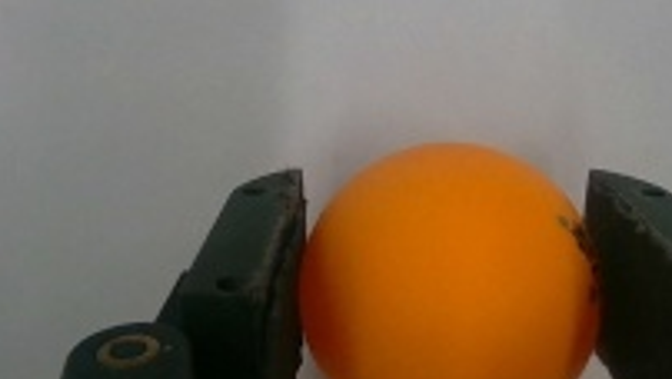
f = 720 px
Roughly how far is the spot at pixel x=311, y=187 from the spot at pixel x=24, y=360 in the actual scene in cm? Number only.
5.7
Distance from camera: which is greater, the spot at pixel x=454, y=134 or the orange ball at x=447, y=294?
spot at pixel x=454, y=134
Depth reading at the spot at pixel x=567, y=360 in cm? Number only.
7.6
